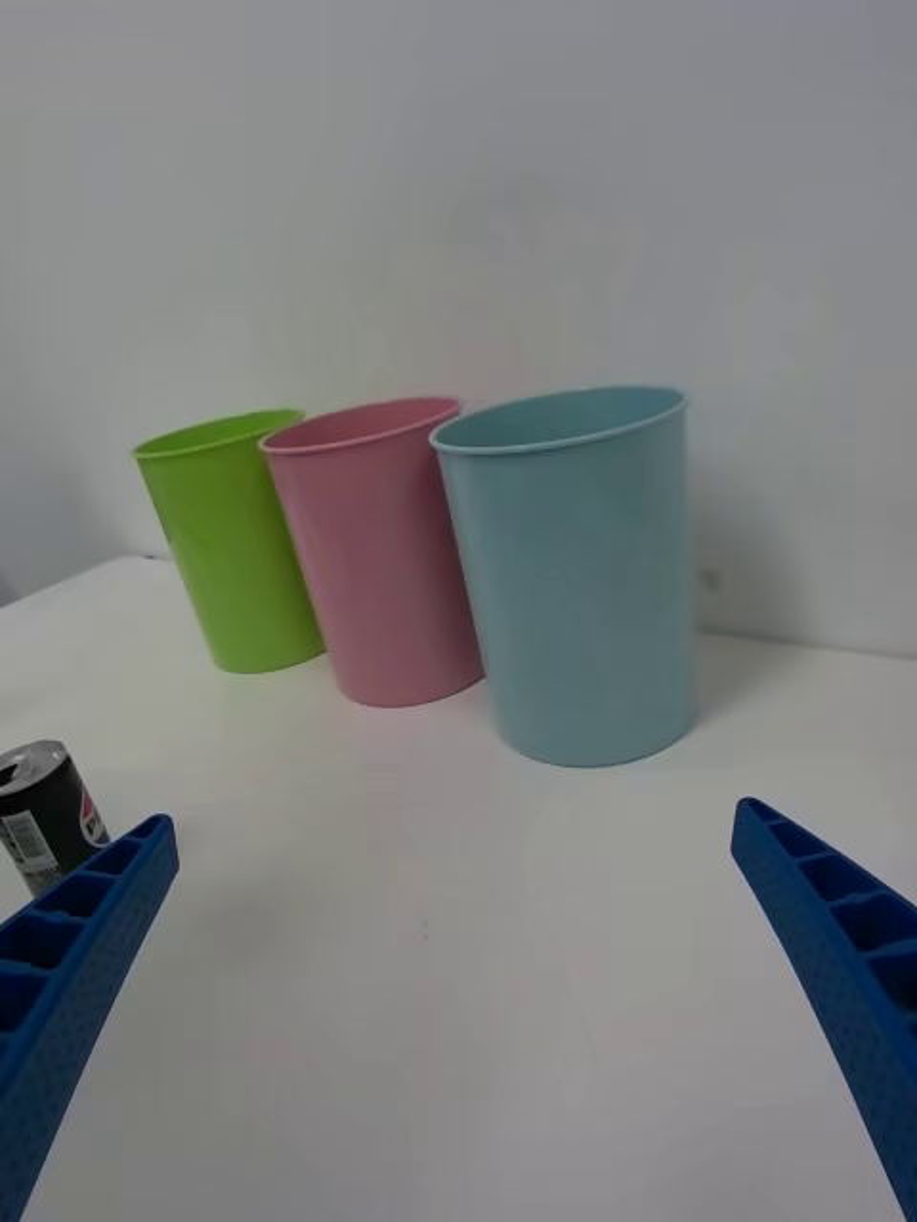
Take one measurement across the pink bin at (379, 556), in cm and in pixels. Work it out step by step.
True size ≈ 27.1 cm
Opposite edges: (356, 407), (422, 703)
Size in the image = √((422 − 356)² + (703 − 407)²) = 303 px
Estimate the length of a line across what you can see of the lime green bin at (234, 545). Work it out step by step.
True size ≈ 26.8 cm
Opposite edges: (217, 418), (239, 673)
Size in the image = √((239 − 217)² + (673 − 418)²) = 256 px
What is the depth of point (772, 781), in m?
0.458
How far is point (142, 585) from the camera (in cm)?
105.8
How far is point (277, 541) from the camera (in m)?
0.686
